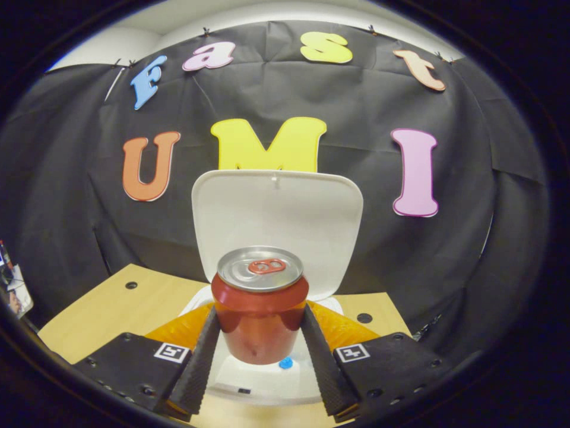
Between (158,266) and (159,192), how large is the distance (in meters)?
0.362

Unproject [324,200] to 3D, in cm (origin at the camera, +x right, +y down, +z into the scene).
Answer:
(4.1, -1.6, 19.3)

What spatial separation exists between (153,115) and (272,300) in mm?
828

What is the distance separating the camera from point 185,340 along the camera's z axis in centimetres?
7.0

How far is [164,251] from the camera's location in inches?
24.47

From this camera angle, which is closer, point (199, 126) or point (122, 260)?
point (199, 126)

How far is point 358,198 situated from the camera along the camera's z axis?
0.190 meters

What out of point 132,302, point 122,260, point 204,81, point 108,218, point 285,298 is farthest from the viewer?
point 122,260

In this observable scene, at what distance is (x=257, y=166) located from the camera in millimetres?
533

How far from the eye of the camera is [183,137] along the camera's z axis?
534mm

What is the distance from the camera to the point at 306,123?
48.8 centimetres

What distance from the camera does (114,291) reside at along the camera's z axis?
1.463ft

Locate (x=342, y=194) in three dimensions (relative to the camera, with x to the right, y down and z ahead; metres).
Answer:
(0.060, -0.023, 0.190)

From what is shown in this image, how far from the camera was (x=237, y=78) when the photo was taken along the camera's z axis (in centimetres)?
47.0

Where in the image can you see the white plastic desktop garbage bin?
(268, 381)

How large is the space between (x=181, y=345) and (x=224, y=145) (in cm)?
57.8

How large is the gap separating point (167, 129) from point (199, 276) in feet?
2.126

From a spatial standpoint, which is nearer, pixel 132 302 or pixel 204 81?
pixel 132 302
